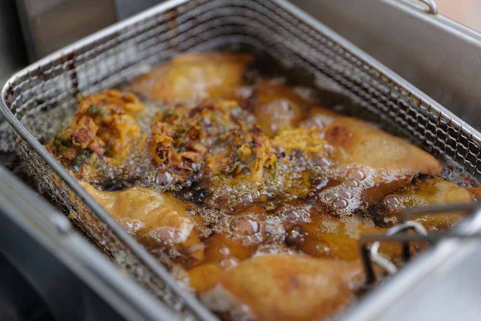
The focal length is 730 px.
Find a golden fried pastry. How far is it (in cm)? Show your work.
Location: (195, 77)
Endpoints: (129, 87), (253, 59)
Apparent size = sqrt((253 - 129)**2 + (87 - 59)**2) = 127 px
Actual size ~ 10.0 cm
Distance = focal length * actual size / apparent size = 730 * 10.0 / 127 = 57.5 cm
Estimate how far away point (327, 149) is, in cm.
51.0
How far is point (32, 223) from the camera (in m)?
0.396
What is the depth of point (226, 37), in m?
0.619
